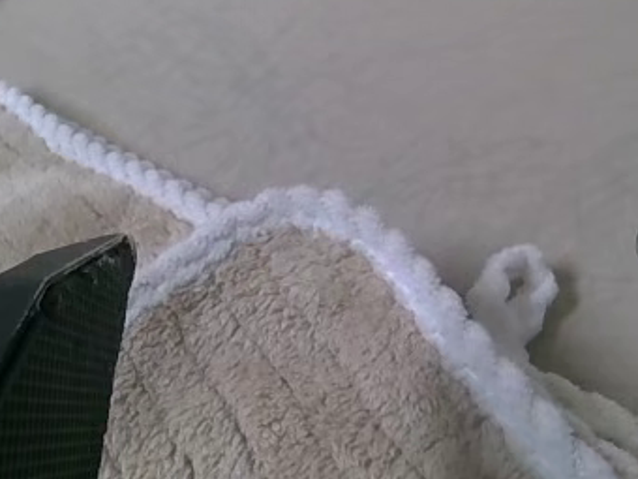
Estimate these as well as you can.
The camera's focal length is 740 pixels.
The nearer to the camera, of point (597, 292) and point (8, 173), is point (597, 292).
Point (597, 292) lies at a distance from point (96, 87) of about 20.9 cm.
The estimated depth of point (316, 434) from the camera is 12.9 cm.
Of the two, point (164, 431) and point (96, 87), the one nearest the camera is point (164, 431).
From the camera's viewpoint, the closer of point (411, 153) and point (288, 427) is point (288, 427).
